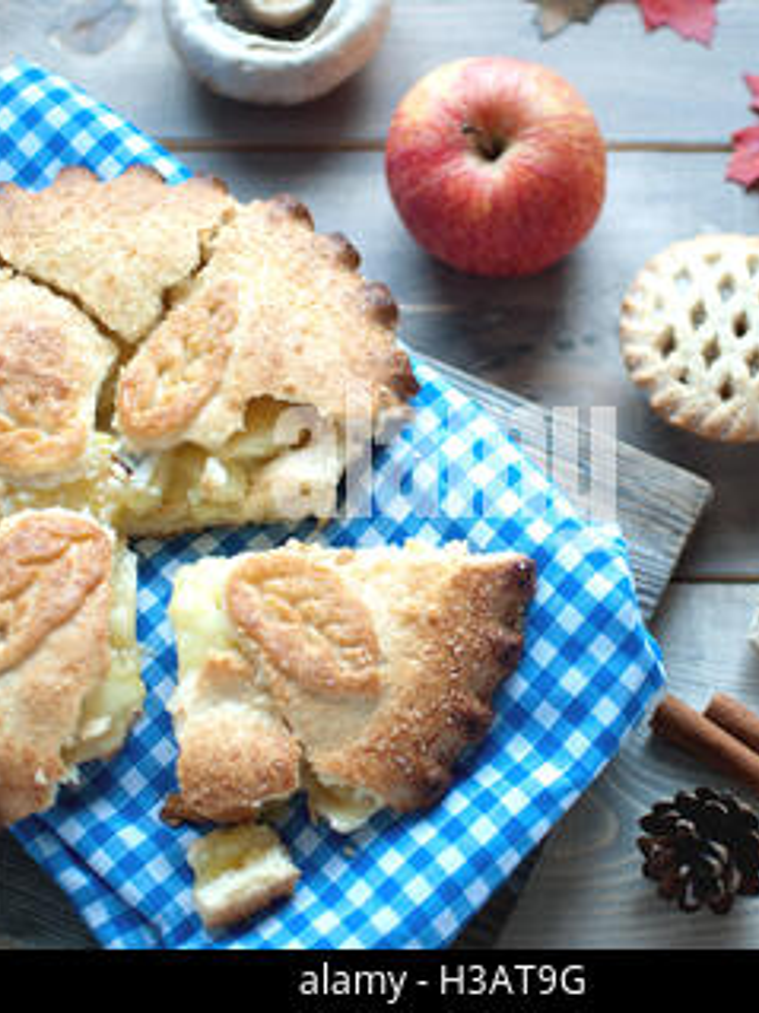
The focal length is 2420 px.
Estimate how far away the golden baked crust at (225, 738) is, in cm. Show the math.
Edge pixels: (232, 651), (232, 823)
Physical span ≈ 5.3 cm
Span in pixels = 823 - 651 = 172 px
Distance from the camera = focal length * physical span / span in pixels = 2420 * 5.3 / 172 = 74.6 cm
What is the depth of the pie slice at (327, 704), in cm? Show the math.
Edge pixels: (168, 610), (528, 610)
Physical span ≈ 11.2 cm
Span in pixels = 528 - 168 = 360 px
Distance from the camera = focal length * physical span / span in pixels = 2420 * 11.2 / 360 = 75.3 cm
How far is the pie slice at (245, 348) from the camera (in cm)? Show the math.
Edge pixels: (264, 200), (264, 522)
Physical span ≈ 10.3 cm
Span in pixels = 522 - 200 = 322 px
Distance from the camera = focal length * physical span / span in pixels = 2420 * 10.3 / 322 = 77.4 cm
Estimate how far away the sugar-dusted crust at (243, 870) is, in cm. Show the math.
Edge pixels: (193, 899), (288, 851)
Physical span ≈ 3.3 cm
Span in pixels = sqrt((288 - 193)^2 + (899 - 851)^2) = 106 px
Distance from the camera = focal length * physical span / span in pixels = 2420 * 3.3 / 106 = 75.3 cm
